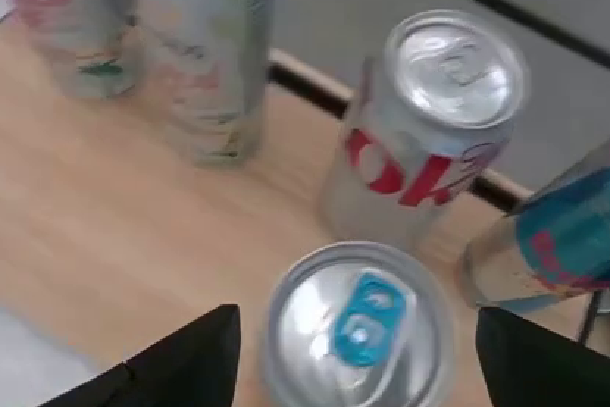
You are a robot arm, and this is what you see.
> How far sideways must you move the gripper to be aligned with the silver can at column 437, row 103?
Right 1.3 inches.
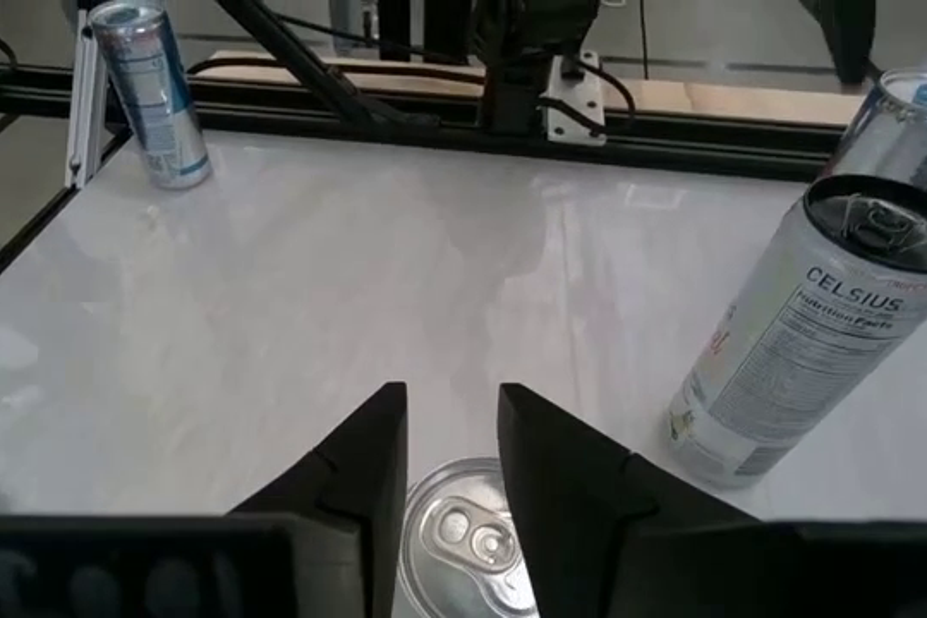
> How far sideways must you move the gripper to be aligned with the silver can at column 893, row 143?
Right 10.5 inches.
